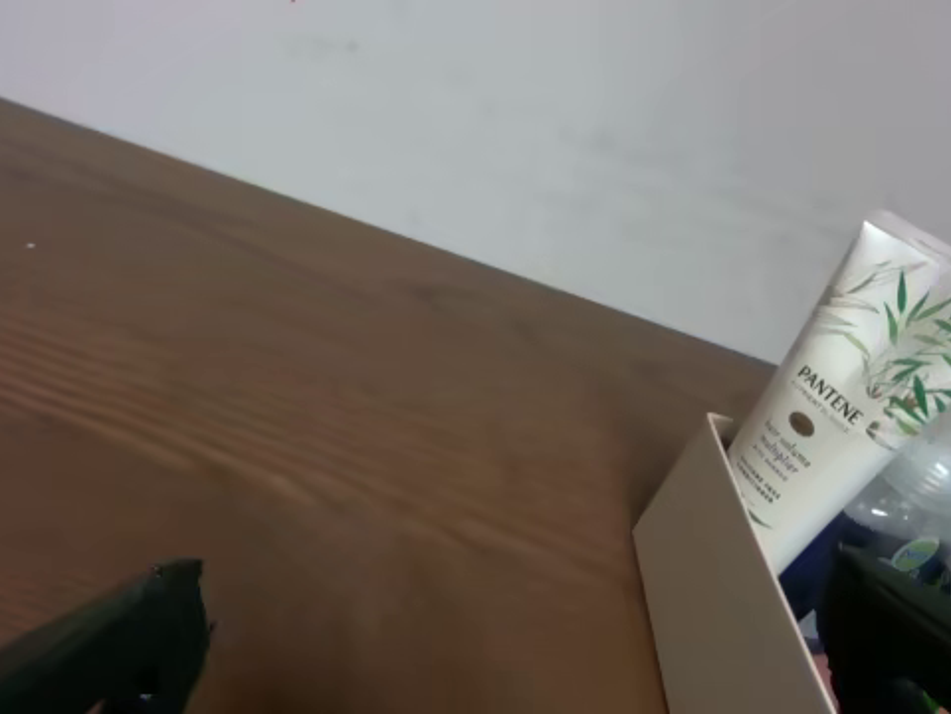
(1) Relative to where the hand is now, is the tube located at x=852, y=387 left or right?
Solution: right
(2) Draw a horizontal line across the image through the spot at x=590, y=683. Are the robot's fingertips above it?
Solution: yes
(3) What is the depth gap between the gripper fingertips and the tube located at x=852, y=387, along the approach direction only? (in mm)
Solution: roughly 152 mm
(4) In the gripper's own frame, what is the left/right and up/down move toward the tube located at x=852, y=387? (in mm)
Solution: 140 mm to the right and 50 mm down
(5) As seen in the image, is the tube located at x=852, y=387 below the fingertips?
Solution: no
